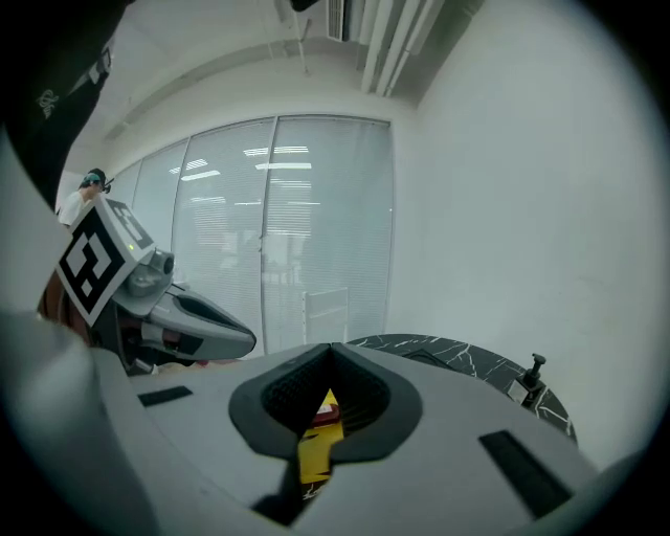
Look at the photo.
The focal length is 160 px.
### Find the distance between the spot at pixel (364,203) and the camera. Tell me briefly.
About 1.25 m from the camera.

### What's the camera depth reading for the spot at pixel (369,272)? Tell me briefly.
Approximately 1.30 m.

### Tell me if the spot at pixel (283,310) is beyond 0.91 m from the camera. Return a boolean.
true

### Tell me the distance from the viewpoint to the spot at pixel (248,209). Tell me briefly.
The camera is 1.22 m from the spot at pixel (248,209).

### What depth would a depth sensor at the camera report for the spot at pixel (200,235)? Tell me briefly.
Estimated at 1.23 m.

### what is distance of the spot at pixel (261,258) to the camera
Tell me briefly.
The camera is 1.26 m from the spot at pixel (261,258).

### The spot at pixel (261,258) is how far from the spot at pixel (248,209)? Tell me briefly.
Around 0.43 m.

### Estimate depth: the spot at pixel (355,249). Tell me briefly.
Depth: 1.28 m.

